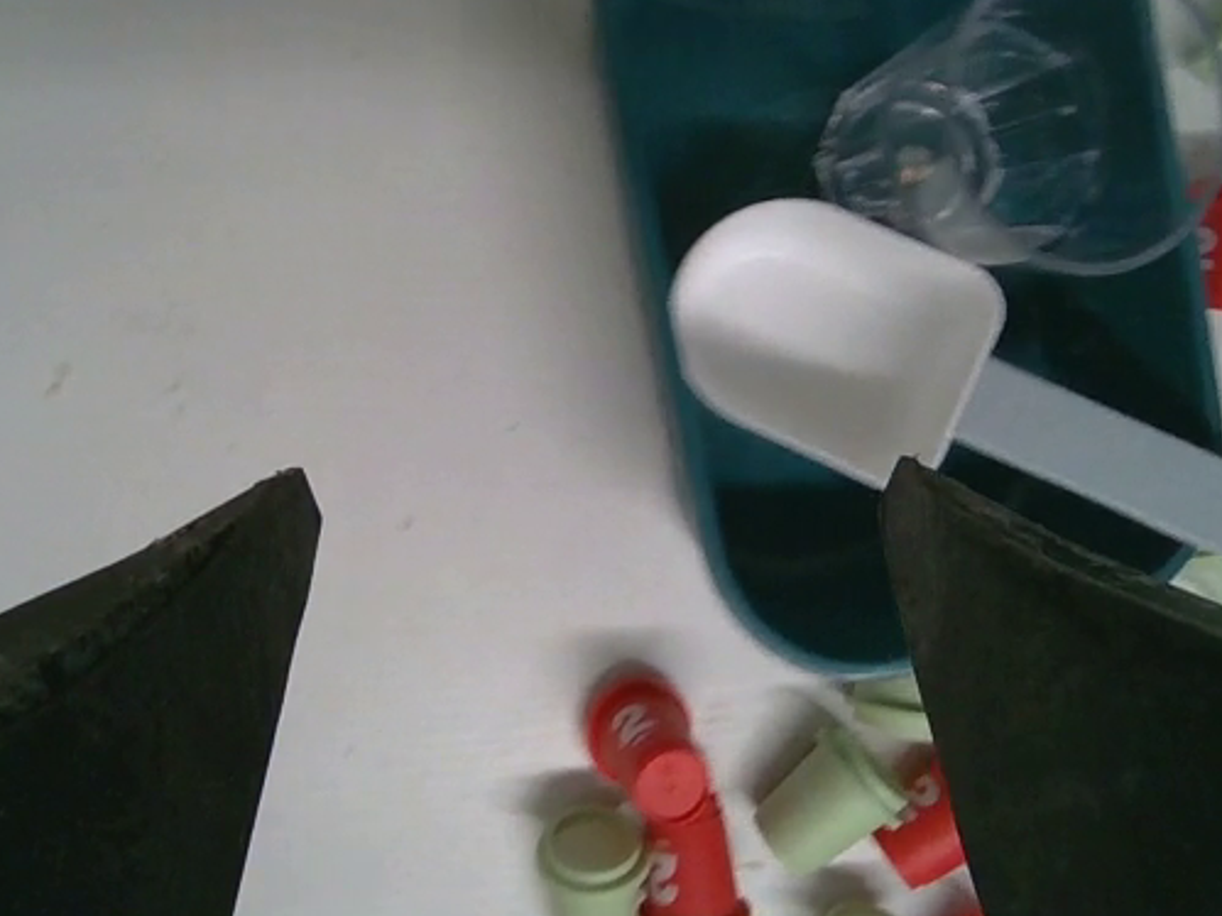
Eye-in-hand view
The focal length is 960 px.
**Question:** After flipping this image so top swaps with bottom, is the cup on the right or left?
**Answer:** Right.

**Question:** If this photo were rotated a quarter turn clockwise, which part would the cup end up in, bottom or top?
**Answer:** Bottom.

